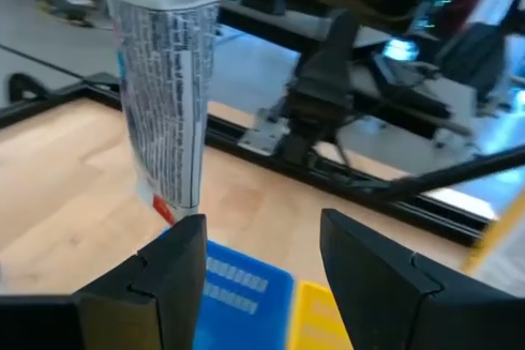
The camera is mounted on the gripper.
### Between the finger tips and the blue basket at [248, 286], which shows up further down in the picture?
the blue basket at [248, 286]

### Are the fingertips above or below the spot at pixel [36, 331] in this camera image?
above

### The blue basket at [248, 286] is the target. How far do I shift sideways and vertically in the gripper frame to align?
right: 0.6 centimeters and down: 14.3 centimeters

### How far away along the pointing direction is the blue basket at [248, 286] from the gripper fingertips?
14.1 centimeters

